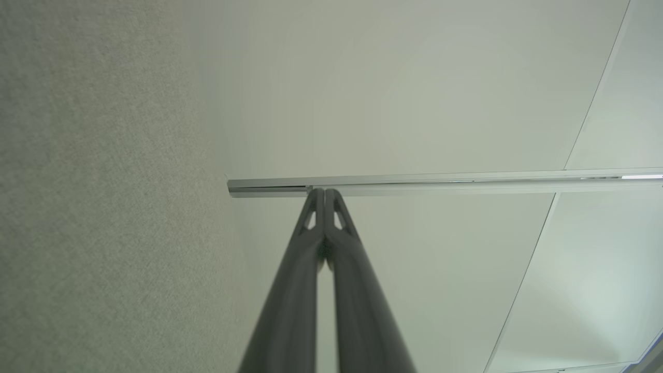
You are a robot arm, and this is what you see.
Measured from the camera, the spot at column 225, row 283 is 36 centimetres away.
Of the spot at column 62, row 23 and the spot at column 123, row 329, the one in front from the camera's view is the spot at column 62, row 23.
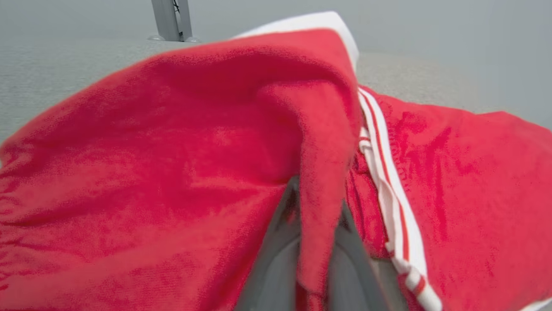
Measured from the camera, the spot at column 533, row 26 is 59 centimetres away.
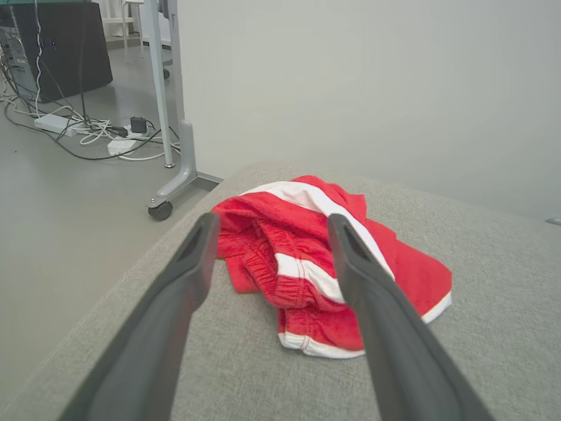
Measured from the camera, the spot at column 203, row 237 is 9 centimetres away.
